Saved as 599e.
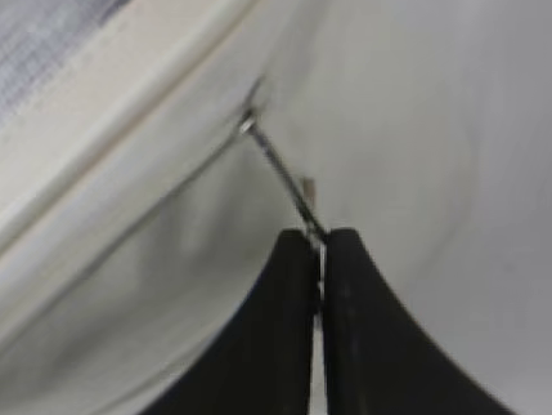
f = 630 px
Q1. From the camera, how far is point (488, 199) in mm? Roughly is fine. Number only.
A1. 144

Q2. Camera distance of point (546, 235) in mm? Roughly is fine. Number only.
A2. 137

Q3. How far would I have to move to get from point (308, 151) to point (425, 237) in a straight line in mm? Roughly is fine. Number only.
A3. 37

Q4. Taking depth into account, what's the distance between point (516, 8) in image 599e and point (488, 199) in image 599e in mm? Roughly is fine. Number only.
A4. 48

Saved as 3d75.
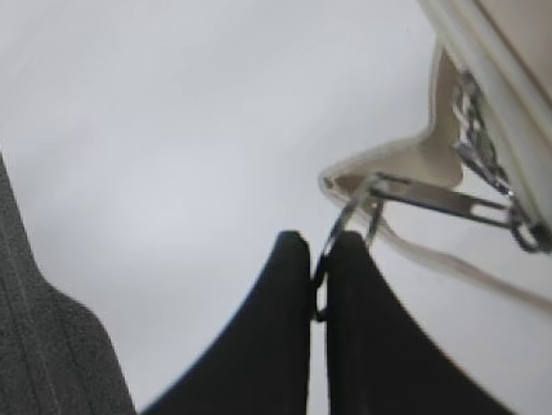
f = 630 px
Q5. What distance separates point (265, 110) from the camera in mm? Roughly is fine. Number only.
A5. 248

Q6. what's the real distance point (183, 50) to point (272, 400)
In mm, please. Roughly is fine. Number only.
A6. 226

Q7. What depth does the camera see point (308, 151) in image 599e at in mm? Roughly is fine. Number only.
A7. 161

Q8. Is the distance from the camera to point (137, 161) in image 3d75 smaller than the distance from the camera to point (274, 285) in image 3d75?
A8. no

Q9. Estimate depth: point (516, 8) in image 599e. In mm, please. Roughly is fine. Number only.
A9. 149

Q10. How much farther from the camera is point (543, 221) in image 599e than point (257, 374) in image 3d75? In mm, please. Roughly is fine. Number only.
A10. 60

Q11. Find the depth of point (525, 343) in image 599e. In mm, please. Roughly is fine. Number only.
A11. 134

